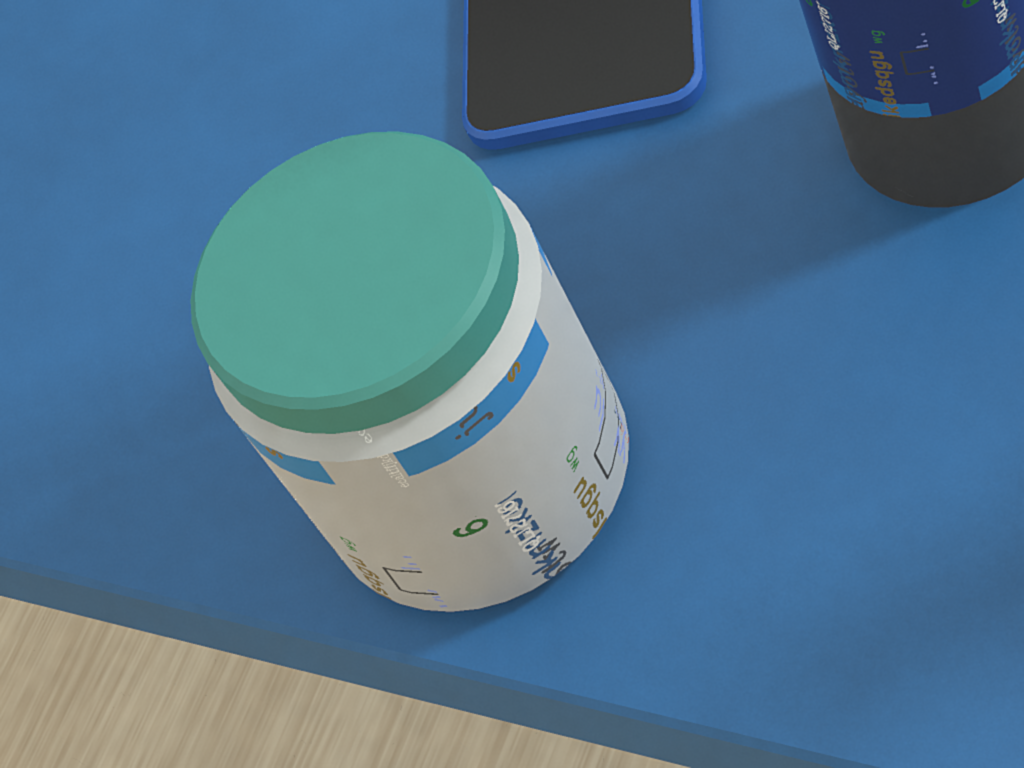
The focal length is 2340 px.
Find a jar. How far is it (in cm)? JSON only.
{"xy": [411, 370], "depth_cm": 52.9}
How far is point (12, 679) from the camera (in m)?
1.75
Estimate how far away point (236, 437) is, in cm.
66.8
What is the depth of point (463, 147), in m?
0.70
